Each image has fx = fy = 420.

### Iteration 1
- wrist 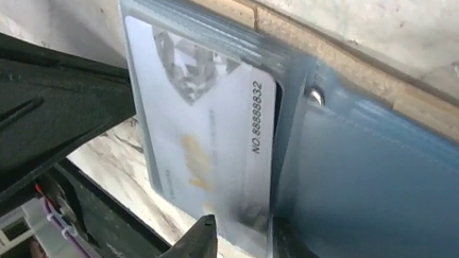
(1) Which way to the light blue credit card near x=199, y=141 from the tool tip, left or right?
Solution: left
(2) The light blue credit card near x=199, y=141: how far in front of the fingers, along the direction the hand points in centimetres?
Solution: 1.6 cm

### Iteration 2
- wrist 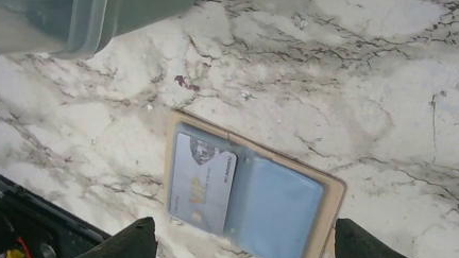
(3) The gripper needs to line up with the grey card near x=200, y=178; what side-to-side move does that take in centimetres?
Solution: 4.4 cm to the left
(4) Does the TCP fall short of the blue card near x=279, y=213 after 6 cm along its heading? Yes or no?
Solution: yes

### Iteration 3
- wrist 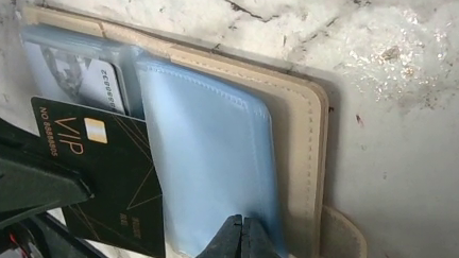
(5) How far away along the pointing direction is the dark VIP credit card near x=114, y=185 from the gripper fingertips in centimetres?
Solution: 3.4 cm
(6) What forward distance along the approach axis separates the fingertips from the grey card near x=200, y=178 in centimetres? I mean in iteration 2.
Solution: 14.1 cm

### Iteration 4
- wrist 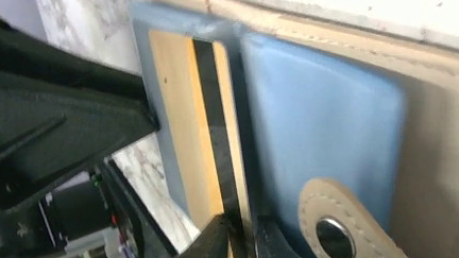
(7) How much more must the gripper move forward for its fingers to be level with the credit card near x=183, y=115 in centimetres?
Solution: 3.0 cm
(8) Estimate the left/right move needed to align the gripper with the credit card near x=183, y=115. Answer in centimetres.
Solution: 2.2 cm to the left
